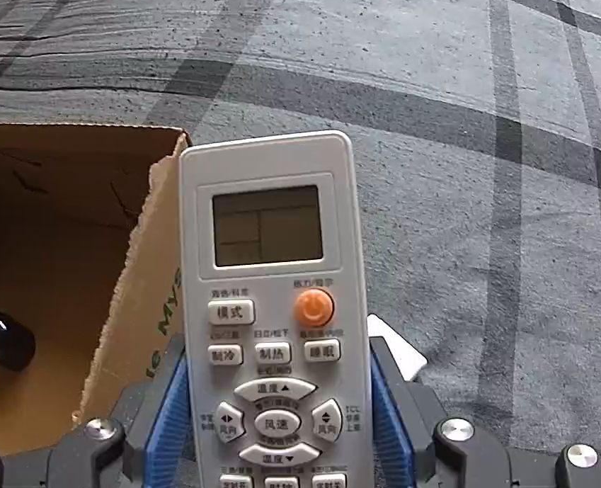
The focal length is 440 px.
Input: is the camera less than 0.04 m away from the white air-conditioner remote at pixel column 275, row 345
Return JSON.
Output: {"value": false}
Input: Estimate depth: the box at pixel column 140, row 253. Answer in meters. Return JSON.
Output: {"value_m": 0.194}
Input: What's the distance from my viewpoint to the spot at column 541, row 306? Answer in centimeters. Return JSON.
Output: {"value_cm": 29.6}
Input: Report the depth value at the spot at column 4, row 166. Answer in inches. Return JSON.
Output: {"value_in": 11.2}
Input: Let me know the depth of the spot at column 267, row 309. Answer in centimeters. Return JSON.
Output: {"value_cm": 10.2}
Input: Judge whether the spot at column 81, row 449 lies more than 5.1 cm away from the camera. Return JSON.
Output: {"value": true}
